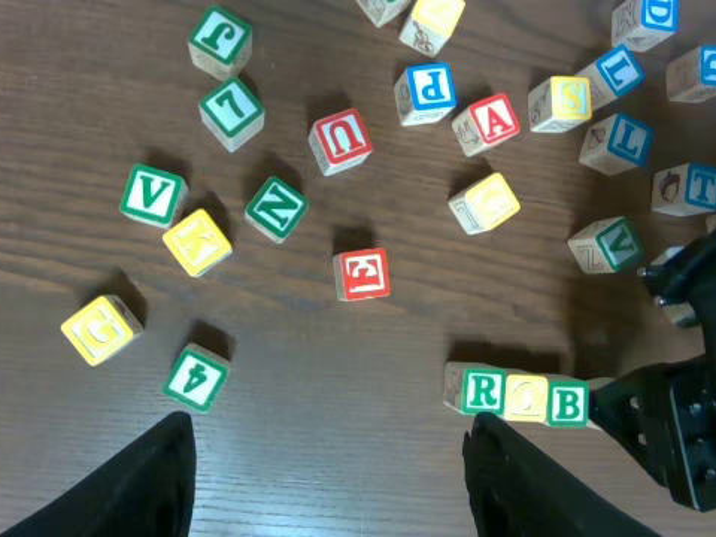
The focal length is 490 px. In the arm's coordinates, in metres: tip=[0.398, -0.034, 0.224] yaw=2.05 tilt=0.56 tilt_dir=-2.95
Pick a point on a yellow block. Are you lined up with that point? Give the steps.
Yellow block: pixel (196, 240)
Where the gripper would land: (263, 347)
Error right in the image ≈ -0.043 m
Error up in the image ≈ 0.065 m
Image right, in the arm's axes = (cos(yaw), sin(yaw)) = (cos(2.05), sin(2.05)) = (-0.461, 0.887)
Image up, in the arm's axes = (-sin(yaw), cos(yaw)) = (-0.887, -0.461)
Move = error right × image right + error up × image up = -0.043 × (-0.461, 0.887) + 0.065 × (-0.887, -0.461) = (-0.038, -0.068) m
Target = tip + move = (0.398, -0.034) + (-0.038, -0.068) = (0.360, -0.102) m
Length of the move = √((-0.038)² + (-0.068)²) = 0.078 m
Lined up (within 0.02 m)? 0.078 ≥ 0.02, so no
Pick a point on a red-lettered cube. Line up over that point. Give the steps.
Red-lettered cube: pixel (361, 269)
Where the gripper would land: (263, 347)
Error right in the image ≈ 0.059 m
Error up in the image ≈ 0.051 m
Image right, in the arm's axes = (cos(yaw), sin(yaw)) = (cos(2.05), sin(2.05)) = (-0.461, 0.887)
Image up, in the arm's axes = (-sin(yaw), cos(yaw)) = (-0.887, -0.461)
Move = error right × image right + error up × image up = 0.059 × (-0.461, 0.887) + 0.051 × (-0.887, -0.461) = (-0.072, 0.029) m
Target = tip + move = (0.398, -0.034) + (-0.072, 0.029) = (0.326, -0.005) m
Length of the move = √((-0.072)² + 0.029²) = 0.078 m
Already lined up (within 0.02 m)? 0.078 ≥ 0.02, so no
